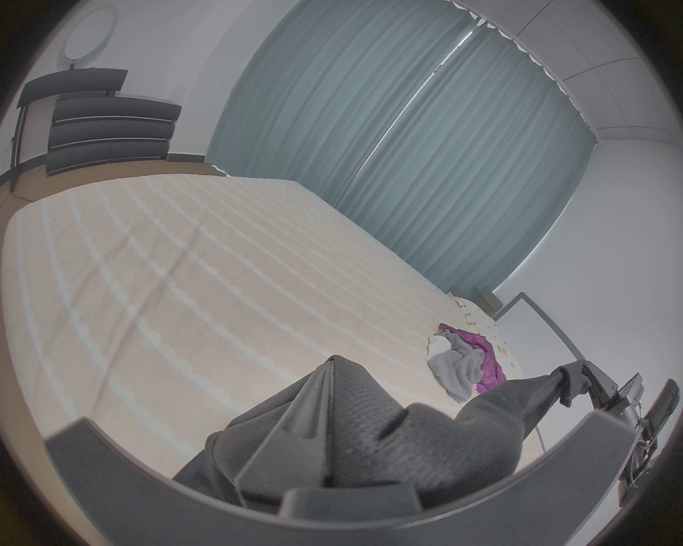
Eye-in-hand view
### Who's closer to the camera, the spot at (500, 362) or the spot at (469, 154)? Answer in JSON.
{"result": "spot at (500, 362)"}

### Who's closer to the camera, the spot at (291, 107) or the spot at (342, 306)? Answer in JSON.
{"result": "spot at (342, 306)"}

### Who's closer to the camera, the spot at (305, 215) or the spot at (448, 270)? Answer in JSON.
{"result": "spot at (305, 215)"}

